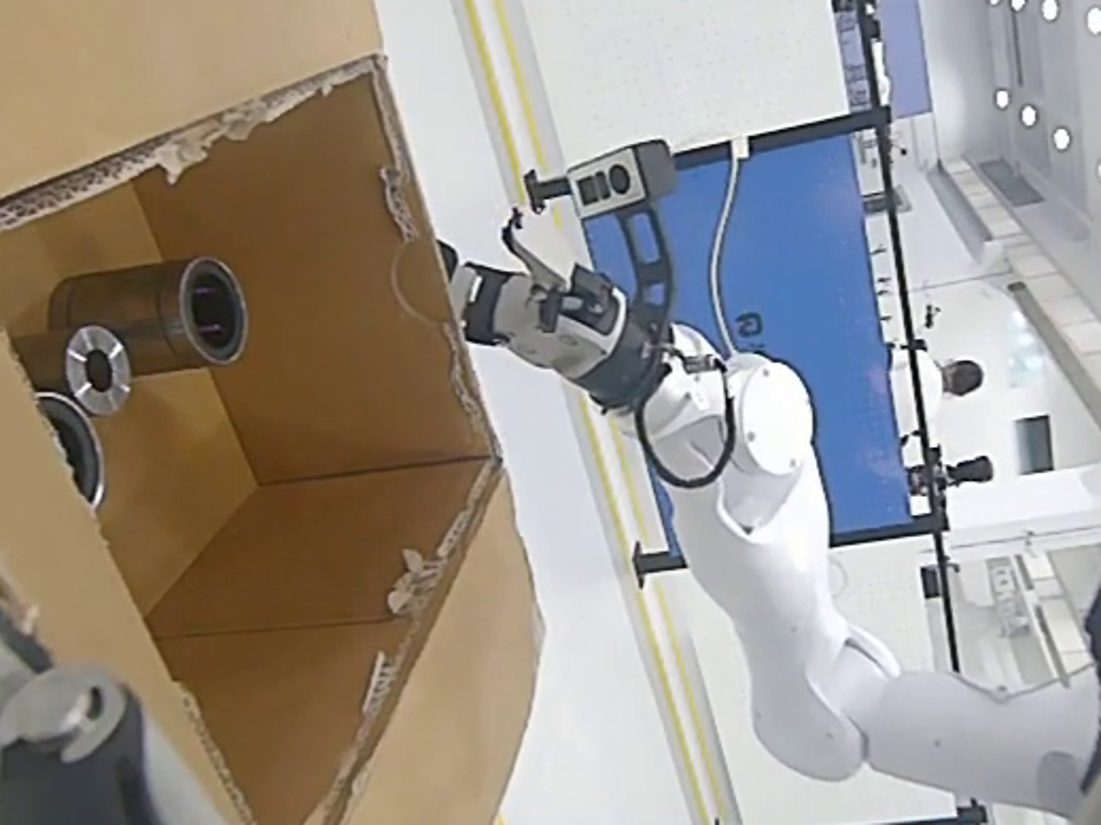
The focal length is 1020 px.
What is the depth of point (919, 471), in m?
3.616
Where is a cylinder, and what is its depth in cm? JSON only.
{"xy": [172, 310], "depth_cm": 43.9}
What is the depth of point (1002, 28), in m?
7.869
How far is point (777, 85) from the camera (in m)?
3.037
